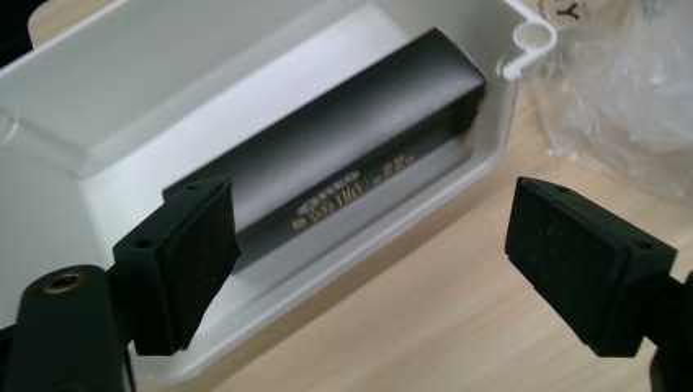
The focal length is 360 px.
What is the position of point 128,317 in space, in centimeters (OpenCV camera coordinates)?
(-4.3, 2.4, 6.9)

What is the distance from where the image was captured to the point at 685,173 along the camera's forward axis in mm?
213

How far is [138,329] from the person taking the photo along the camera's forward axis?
0.071 metres

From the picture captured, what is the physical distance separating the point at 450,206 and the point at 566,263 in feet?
0.484

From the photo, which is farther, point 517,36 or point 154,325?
point 517,36

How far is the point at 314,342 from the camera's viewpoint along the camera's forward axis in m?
0.212

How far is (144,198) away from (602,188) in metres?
0.313

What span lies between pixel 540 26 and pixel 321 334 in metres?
0.201

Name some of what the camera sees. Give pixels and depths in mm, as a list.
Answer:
- brass-coloured threaded insert [62,283]: 67 mm

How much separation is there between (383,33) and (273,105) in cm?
10.4

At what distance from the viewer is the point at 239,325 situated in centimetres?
19.9

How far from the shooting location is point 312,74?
27.8cm

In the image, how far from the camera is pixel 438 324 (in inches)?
8.06

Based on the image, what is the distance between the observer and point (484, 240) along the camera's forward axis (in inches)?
8.53

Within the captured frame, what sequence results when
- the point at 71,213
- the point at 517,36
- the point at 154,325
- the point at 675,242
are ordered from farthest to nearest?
the point at 71,213 → the point at 675,242 → the point at 517,36 → the point at 154,325

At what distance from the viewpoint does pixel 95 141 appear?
28.3cm

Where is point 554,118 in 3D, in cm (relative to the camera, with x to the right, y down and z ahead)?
(14.0, -5.2, 23.7)

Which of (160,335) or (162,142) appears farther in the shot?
(162,142)
